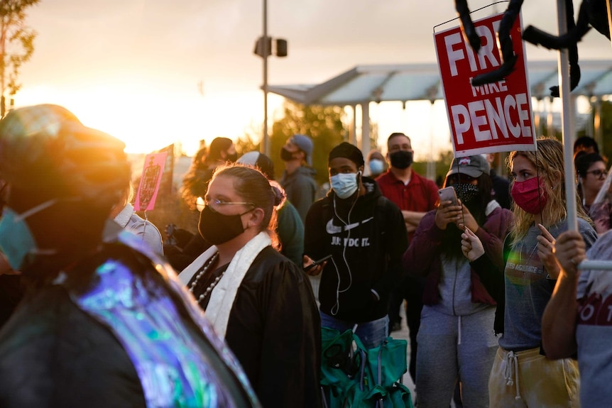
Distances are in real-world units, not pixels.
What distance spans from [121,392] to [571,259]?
1.58 meters

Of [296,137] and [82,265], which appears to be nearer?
[82,265]

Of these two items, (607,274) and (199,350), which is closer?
(199,350)

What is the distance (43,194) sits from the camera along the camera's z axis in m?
1.48

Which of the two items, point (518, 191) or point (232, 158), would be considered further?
point (232, 158)

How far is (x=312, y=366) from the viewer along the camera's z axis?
11.3 feet

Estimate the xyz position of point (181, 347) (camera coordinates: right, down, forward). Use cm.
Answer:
(-23, 27, 147)

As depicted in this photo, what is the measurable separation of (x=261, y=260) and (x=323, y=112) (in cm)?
5165

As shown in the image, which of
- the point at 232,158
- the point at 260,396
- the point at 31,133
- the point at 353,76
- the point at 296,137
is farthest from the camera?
the point at 353,76

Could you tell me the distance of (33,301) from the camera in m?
1.47

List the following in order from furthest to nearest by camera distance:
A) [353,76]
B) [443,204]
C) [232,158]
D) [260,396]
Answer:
[353,76] > [232,158] > [443,204] > [260,396]

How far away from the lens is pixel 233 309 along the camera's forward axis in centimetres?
344

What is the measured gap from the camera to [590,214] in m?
3.54

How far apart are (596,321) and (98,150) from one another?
5.72 ft

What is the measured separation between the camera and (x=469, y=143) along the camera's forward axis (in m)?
4.23

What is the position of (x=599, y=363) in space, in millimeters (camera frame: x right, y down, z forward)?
(936, 509, 2494)

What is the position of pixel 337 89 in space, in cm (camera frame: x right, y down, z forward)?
(60, -219, 1495)

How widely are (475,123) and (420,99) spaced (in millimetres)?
11782

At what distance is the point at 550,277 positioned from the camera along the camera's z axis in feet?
10.8

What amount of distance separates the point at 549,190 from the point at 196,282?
1.81m

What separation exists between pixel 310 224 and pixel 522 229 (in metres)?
2.30

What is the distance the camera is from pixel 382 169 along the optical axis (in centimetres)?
1098

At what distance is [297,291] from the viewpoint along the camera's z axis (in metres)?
3.51
